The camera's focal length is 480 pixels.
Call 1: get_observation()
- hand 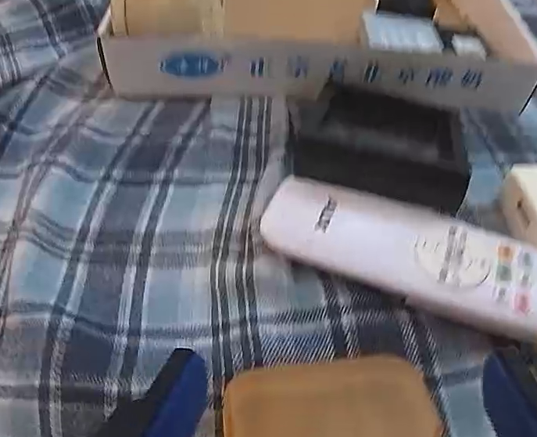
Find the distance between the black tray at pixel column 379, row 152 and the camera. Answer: roughly 0.174 m
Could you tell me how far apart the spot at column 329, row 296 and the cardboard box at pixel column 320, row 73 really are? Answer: roughly 0.119 m
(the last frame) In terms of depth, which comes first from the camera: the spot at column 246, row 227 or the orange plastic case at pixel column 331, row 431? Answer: the orange plastic case at pixel column 331, row 431
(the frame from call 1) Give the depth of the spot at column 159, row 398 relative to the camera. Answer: roughly 0.088 m
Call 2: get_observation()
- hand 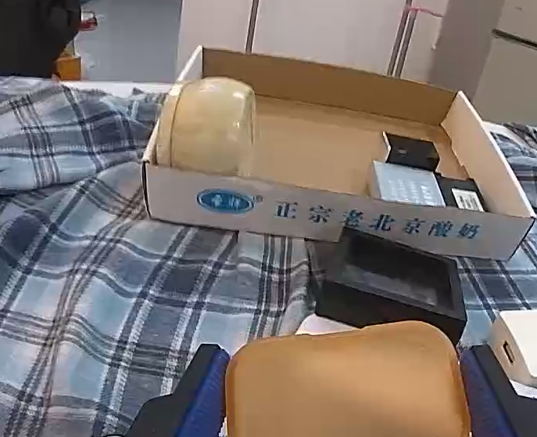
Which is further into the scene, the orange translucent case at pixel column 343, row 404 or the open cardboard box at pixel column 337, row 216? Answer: the open cardboard box
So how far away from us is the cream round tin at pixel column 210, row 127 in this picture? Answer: roughly 0.252 m
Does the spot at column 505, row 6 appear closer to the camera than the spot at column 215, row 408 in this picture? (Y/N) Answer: N
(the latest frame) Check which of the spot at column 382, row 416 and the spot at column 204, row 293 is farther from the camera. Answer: the spot at column 204, row 293
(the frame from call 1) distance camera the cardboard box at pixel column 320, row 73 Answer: roughly 0.232 m
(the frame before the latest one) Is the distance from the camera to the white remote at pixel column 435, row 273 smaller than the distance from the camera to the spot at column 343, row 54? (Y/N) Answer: Y
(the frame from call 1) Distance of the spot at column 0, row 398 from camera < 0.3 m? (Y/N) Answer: Y
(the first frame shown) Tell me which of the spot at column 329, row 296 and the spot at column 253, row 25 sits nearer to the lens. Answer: the spot at column 329, row 296
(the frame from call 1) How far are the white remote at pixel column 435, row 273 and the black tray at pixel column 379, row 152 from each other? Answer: roughly 0.049 m
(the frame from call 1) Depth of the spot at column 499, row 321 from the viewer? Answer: roughly 0.151 m
